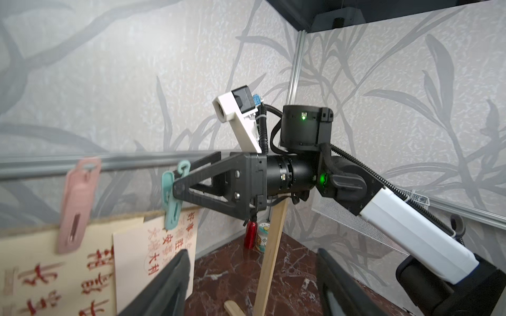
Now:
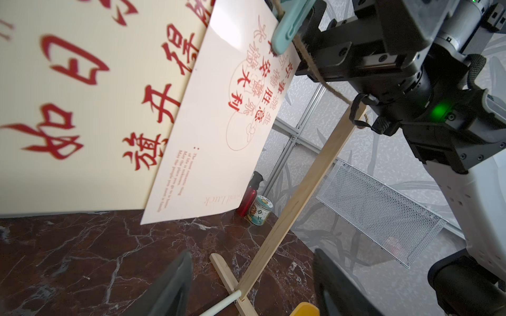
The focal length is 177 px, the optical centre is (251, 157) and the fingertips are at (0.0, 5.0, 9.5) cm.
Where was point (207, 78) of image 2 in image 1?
[125, 277]
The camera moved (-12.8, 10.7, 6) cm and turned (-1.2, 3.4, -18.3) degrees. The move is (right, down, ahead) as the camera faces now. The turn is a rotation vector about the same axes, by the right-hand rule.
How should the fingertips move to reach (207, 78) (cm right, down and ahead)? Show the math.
In image 1: (125, 277)
Lens distortion: small, but non-square pixels can throw off triangulation
Estimated depth ≈ 11.3 cm
Right of the camera ≈ -2.9 cm
Down from the camera ≈ -4.7 cm
From the fingertips = (right, down, depth) − fingertips = (-2.9, -4.7, 11.3) − (0.0, 5.0, 9.5) = (-2.9, -9.7, 1.8) cm
Between the fingers? no
